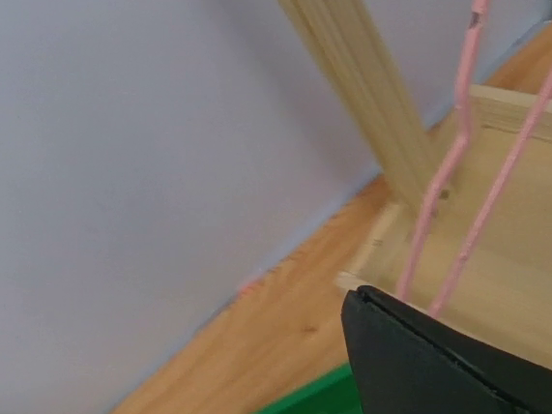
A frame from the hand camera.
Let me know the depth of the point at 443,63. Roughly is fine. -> Approximately 0.69 m.
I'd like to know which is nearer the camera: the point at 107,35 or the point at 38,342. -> The point at 107,35.
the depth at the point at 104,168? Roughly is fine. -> Approximately 0.53 m.
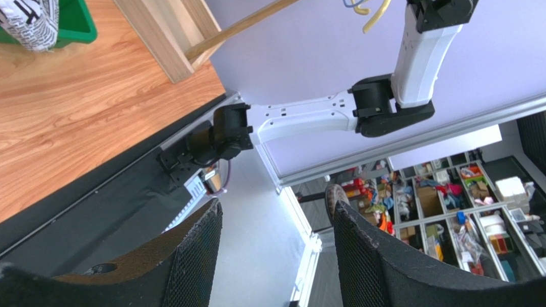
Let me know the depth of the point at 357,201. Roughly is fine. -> Approximately 4.26 m.
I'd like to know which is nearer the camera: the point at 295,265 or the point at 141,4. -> The point at 141,4.
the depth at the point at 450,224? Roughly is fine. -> Approximately 4.48 m.
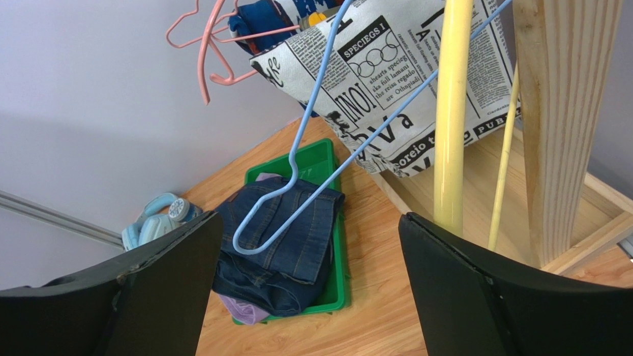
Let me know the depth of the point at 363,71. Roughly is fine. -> Approximately 0.36 m.
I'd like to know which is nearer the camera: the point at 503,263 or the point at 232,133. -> The point at 503,263.
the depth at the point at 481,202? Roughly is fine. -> Approximately 0.57 m.
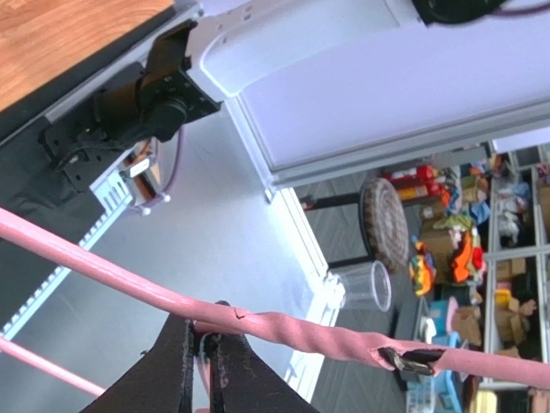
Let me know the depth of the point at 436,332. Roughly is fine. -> Approximately 4.11 m.
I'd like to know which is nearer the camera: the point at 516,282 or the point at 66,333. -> The point at 66,333.
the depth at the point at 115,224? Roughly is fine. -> Approximately 0.61 m.
